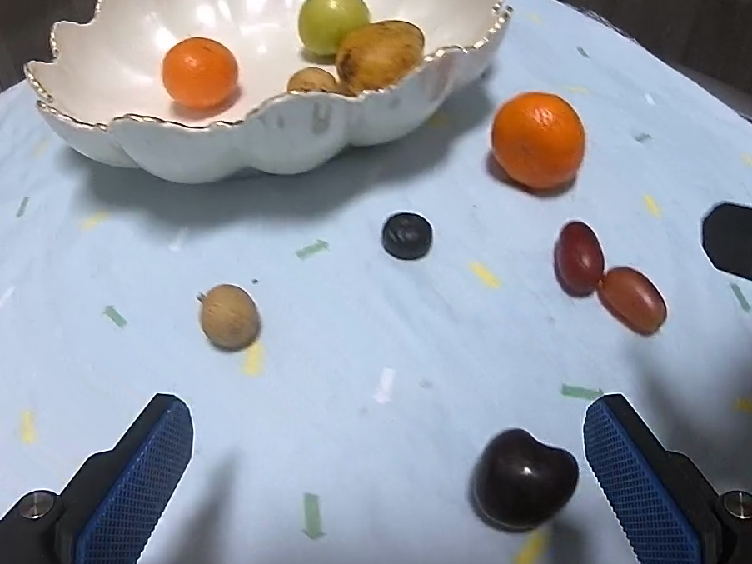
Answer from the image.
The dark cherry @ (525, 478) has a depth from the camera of 5 inches.
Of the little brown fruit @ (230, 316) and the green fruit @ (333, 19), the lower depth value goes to the little brown fruit.
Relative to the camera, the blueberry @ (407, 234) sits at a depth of 8 inches.
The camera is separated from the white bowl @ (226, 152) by 8 inches.
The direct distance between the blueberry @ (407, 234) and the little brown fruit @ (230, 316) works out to 3 inches.
